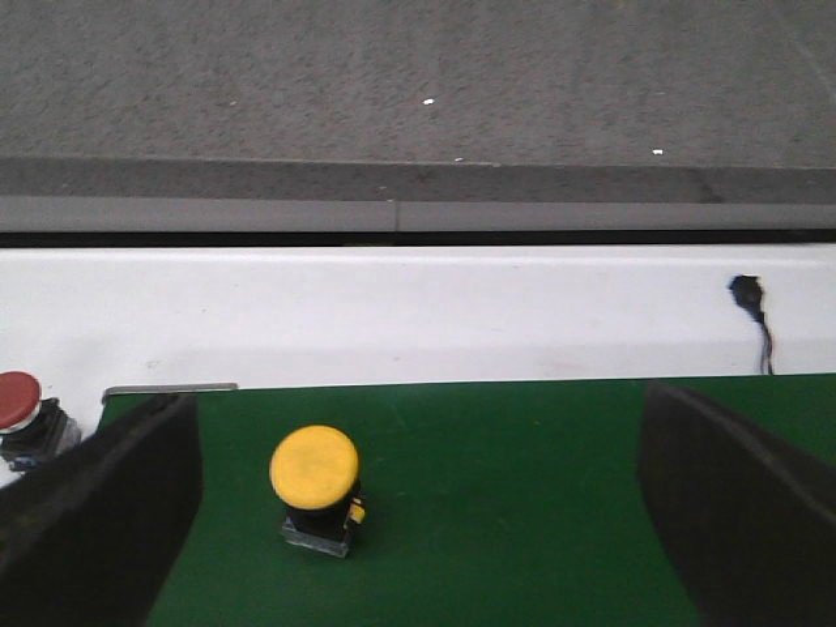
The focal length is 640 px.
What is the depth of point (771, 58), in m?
0.60
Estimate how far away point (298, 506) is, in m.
0.27
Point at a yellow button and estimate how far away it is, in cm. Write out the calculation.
Pixel: (315, 464)
Edges: (271, 467), (358, 467)
Span in the image = 358 - 271 = 87 px
Real span ≈ 3.8 cm
Distance from the camera = focal length * real span / span in the image = 640 * 3.8 / 87 = 28.0 cm
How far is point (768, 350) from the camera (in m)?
0.49
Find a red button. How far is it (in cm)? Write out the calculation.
Pixel: (18, 385)
Edges: (20, 372), (20, 421)
Span in the image = 421 - 372 = 49 px
Real span ≈ 2.9 cm
Distance from the camera = focal length * real span / span in the image = 640 * 2.9 / 49 = 37.9 cm
